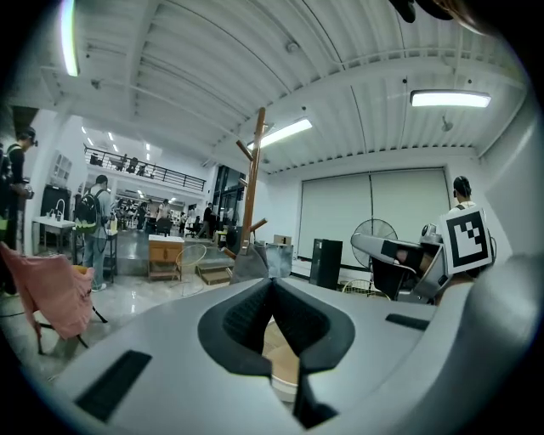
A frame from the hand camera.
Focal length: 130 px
| the bag at pixel <251, 266> / the stand at pixel <252, 179> distance | 0.34 meters |
| the surface at <302, 166> / the surface at <201, 133> distance | 2.96 meters |
| the surface at <198, 115> / the surface at <297, 210> distance | 3.38 meters |
| the surface at <384, 214> / the surface at <188, 157> distance | 10.78 meters |
| deeper of the bag at pixel <251, 266> and the stand at pixel <252, 179> | the stand |
| sensor-to-surface at <283, 174> distance | 4.30 meters |
